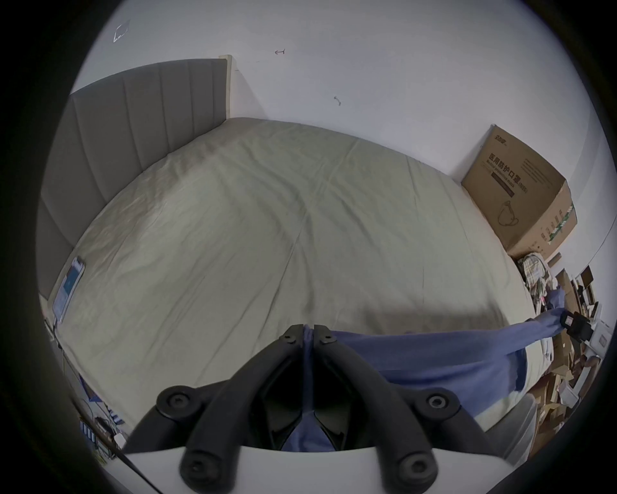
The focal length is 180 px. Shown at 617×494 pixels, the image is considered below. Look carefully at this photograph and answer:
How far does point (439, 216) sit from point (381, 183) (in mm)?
220

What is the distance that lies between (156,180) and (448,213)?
93.6 centimetres

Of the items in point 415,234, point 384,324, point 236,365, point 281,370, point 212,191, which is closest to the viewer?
point 281,370

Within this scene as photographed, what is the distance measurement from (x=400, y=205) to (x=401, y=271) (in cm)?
23.4

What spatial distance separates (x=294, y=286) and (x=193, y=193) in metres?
0.31

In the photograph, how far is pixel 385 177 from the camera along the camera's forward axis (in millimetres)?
562

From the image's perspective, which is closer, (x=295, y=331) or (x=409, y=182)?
(x=295, y=331)

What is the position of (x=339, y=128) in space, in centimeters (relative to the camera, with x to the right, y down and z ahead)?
(16.5, -63.8, 83.3)

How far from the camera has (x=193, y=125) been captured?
54.6 cm

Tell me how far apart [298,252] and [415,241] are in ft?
0.91

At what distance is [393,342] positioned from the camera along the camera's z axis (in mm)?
191

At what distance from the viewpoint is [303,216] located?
35.6cm

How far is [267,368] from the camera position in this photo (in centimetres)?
6.4

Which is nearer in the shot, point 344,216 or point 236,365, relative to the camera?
point 236,365

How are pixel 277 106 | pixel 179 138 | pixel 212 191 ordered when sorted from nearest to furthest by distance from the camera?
1. pixel 212 191
2. pixel 179 138
3. pixel 277 106

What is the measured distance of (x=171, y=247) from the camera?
0.26 meters

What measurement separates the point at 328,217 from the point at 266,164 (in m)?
0.25

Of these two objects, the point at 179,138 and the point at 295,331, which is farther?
the point at 179,138

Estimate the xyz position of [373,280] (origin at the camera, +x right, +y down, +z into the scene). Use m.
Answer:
(0.109, 0.056, 0.293)

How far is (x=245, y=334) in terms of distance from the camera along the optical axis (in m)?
0.21

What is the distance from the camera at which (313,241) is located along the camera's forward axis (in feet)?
1.06

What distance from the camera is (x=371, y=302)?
10.52 inches

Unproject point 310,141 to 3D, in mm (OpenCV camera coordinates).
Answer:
(5, -421, 644)
